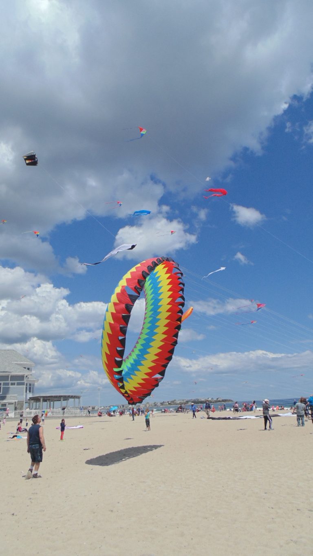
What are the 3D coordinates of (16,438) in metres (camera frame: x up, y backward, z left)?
(-9.14, -19.81, 7.99)

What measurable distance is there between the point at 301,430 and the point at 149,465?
8789mm

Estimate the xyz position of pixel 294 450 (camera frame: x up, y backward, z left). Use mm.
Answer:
(-5368, -10781, -4298)

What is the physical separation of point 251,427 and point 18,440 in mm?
12588

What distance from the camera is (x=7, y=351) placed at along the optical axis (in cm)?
5262

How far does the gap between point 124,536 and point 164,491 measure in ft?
7.30

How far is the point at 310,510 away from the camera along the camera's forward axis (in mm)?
5785

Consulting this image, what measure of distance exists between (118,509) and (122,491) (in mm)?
1220

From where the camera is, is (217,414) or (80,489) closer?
(80,489)

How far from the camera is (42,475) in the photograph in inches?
391

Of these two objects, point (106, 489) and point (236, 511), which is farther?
point (106, 489)

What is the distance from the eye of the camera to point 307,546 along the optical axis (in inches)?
179

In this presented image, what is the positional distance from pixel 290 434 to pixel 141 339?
8.37 meters

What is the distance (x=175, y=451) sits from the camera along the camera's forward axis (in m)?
12.0

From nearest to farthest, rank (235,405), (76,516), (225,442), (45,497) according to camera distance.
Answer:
1. (76,516)
2. (45,497)
3. (225,442)
4. (235,405)

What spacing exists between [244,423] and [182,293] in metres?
13.8

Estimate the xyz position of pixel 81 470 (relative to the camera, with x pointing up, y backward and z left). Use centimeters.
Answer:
(-572, -1032, 222)

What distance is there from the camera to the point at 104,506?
669 cm

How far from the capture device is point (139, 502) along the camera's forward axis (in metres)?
6.71

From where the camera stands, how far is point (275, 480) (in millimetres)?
7531

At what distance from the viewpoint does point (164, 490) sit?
7.38 metres

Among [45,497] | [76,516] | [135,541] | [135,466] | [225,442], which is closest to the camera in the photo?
[135,541]

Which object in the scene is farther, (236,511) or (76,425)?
(76,425)
